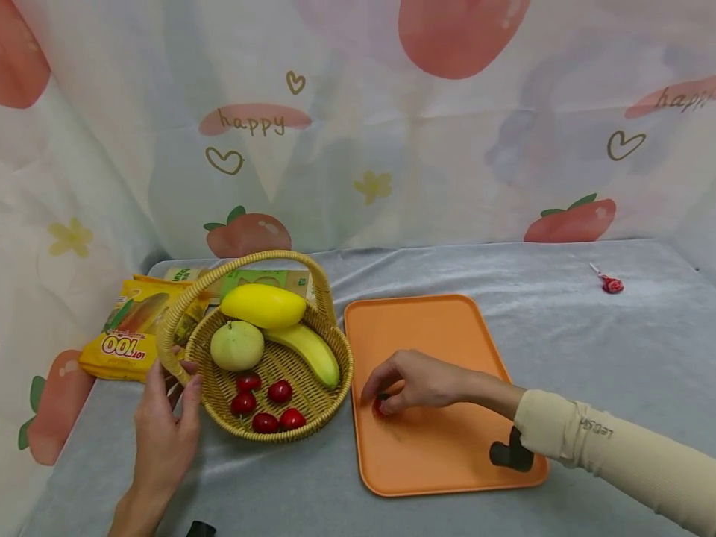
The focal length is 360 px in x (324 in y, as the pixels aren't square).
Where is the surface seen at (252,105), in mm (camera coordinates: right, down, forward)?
(-144, -246, 479)

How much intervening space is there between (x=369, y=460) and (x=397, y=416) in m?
0.07

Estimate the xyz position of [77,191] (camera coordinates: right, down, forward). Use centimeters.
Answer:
(-41.7, -12.7, 50.8)

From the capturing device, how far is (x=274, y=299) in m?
0.50

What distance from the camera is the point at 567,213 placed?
2.218 feet

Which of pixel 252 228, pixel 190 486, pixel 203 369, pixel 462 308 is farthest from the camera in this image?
pixel 252 228

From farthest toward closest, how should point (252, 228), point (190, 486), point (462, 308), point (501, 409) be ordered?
point (252, 228)
point (462, 308)
point (190, 486)
point (501, 409)

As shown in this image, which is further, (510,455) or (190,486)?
(190,486)

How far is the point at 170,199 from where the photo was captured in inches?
23.50

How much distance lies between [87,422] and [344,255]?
0.49 m

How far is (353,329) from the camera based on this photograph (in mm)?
573

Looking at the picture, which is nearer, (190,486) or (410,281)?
(190,486)

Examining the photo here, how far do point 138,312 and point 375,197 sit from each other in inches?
16.48

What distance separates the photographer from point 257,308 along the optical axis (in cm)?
49.3

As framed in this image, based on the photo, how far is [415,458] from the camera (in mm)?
438

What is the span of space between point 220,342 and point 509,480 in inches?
15.52

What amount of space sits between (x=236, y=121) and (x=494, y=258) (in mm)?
514

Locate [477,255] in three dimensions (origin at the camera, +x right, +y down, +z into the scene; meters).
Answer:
(0.224, -0.026, 0.699)

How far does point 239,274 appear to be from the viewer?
62.9 cm

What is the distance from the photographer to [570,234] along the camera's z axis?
0.72m

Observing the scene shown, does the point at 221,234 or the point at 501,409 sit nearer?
the point at 501,409

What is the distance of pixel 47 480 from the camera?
1.343ft

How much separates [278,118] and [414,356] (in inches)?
15.40
